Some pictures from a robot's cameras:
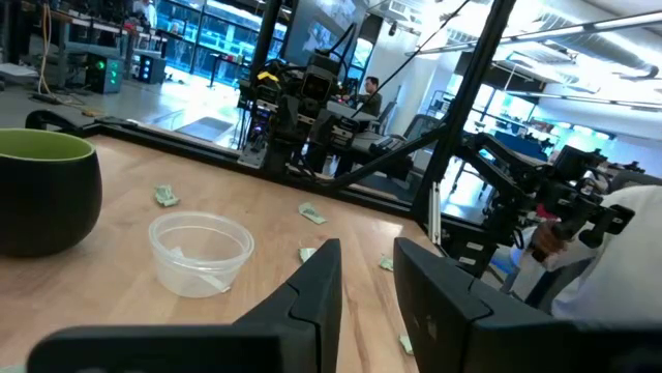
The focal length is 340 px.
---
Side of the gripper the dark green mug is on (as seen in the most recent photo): left
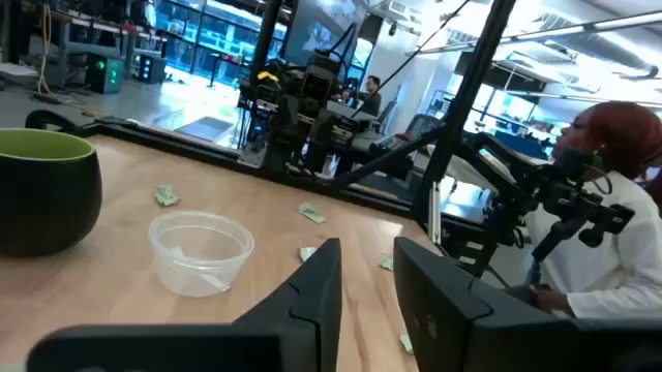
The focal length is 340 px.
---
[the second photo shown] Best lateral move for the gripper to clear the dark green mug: right.
